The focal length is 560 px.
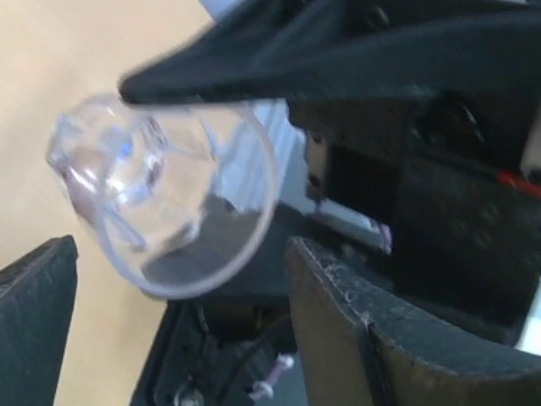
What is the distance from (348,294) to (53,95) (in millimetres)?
342

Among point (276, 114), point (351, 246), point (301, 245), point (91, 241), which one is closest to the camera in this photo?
point (301, 245)

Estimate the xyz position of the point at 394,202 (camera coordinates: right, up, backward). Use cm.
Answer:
(4.7, 0.0, -22.2)

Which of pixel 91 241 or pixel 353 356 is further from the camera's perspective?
pixel 91 241

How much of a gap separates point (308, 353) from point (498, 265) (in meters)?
0.09

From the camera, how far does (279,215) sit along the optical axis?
220 millimetres

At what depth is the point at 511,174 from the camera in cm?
17.9

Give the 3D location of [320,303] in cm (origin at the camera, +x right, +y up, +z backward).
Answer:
(1.0, -2.0, -11.7)

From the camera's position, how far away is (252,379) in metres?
0.50

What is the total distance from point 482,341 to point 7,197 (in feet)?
1.05

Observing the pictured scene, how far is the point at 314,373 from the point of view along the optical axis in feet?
0.41

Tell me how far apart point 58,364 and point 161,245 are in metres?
0.05

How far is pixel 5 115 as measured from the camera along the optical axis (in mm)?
348

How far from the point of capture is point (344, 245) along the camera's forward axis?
0.697ft

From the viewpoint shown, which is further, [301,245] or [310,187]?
[310,187]

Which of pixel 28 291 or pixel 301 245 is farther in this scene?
pixel 301 245

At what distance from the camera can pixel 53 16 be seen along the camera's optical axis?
0.40m

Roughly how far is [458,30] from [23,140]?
0.980ft

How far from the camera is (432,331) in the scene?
87 mm

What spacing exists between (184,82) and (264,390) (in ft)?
1.34

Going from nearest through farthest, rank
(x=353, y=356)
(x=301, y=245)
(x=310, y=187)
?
1. (x=353, y=356)
2. (x=301, y=245)
3. (x=310, y=187)

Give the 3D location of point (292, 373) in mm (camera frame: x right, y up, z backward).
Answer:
(20, -163, -551)

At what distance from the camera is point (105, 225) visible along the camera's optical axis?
6.23 inches
